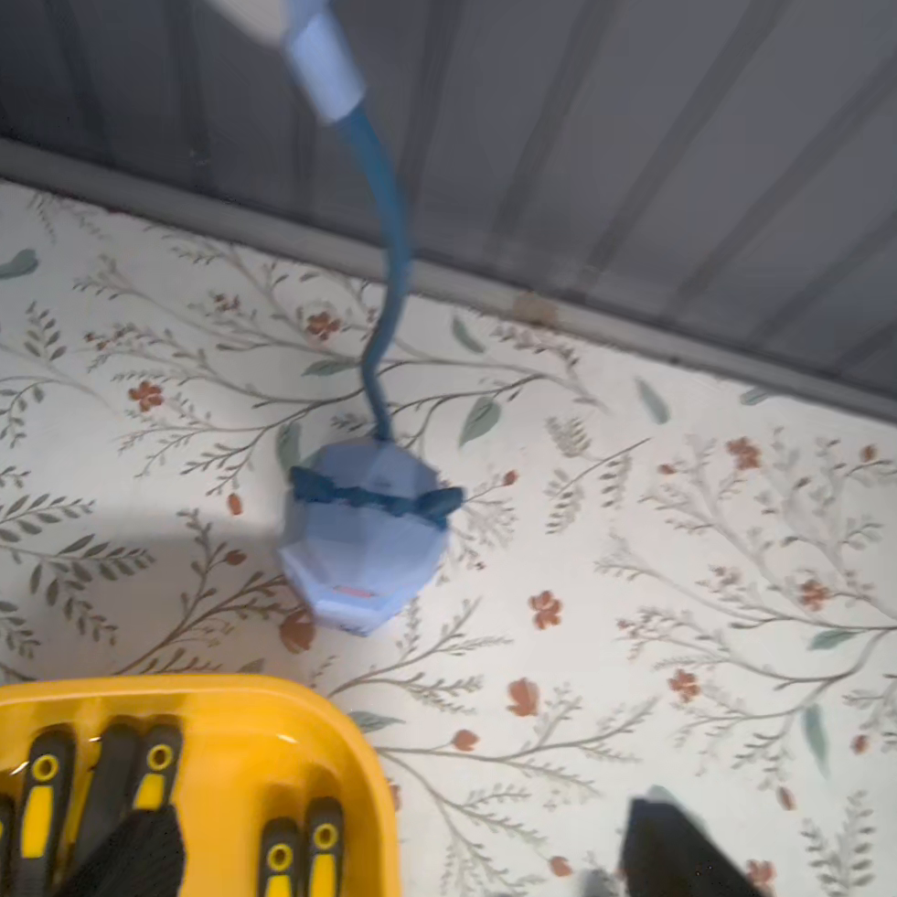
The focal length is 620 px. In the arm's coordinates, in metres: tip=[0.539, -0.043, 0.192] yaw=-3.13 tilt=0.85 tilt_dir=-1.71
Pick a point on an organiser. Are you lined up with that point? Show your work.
Organiser: pixel (276, 749)
Where the gripper would land if lowered straight down: (326, 778)
Gap right in the picture ≈ -0.020 m
Gap up in the picture ≈ 0.010 m
Picture right, in the arm's axes = (cos(yaw), sin(yaw)) = (cos(-3.13), sin(-3.13)) = (-1.000, -0.012)
Picture up, in the arm's axes = (-sin(yaw), cos(yaw)) = (0.012, -1.000)
Move = gap right * picture right + gap up * picture up = -0.020 * (-1.000, -0.012) + 0.010 * (0.012, -1.000) = (0.020, -0.010) m
Goal = tip + move = (0.539, -0.043) + (0.020, -0.010) = (0.559, -0.053) m
Length of the move = sqrt(0.020^2 + (-0.010)^2) = 0.022 m
Lined up (within 0.02 m)? 0.022 >= 0.02, so no
